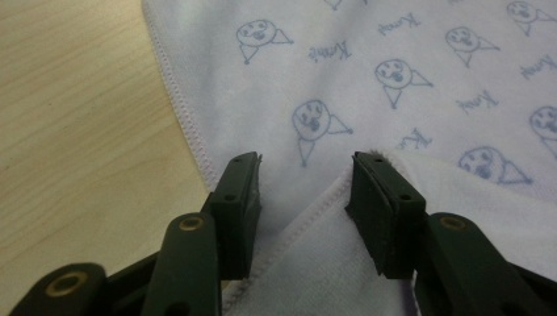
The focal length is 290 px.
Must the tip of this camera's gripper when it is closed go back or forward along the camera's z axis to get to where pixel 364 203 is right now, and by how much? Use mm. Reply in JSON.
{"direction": "back", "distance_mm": 27}

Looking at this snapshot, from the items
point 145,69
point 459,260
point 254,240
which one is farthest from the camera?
point 145,69

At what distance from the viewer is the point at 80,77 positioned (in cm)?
13.1

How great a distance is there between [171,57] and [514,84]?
16.6 cm

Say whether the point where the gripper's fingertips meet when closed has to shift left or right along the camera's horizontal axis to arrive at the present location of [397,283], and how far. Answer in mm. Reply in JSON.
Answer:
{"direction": "right", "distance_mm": 27}

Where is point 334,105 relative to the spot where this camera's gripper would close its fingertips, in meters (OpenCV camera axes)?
(0.013, -0.029, 0.003)

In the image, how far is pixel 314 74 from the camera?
0.122 metres

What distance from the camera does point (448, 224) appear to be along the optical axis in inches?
2.61

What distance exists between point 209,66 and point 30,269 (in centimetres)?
9.9

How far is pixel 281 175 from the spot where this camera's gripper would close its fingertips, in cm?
1.7

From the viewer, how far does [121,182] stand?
0.113m

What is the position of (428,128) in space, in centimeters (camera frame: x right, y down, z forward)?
(6.3, -1.2, 11.8)

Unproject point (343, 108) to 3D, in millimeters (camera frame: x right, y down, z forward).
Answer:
(26, -20, 116)

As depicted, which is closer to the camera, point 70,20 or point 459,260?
point 459,260

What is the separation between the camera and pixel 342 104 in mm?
117

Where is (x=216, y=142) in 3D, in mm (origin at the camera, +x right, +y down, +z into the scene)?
(-22, -5, 102)

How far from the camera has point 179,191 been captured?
11.4cm

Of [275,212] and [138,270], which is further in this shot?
[275,212]

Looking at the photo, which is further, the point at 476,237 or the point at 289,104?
the point at 289,104

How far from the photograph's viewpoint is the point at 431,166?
0.105 meters

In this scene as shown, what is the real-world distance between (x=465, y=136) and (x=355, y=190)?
0.201ft

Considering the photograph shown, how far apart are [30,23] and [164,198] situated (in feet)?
0.384

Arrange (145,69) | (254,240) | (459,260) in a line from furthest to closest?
(145,69), (254,240), (459,260)

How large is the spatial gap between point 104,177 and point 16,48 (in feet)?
0.273

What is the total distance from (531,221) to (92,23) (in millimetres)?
211

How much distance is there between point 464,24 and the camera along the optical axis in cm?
15.9

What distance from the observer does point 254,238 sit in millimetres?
84
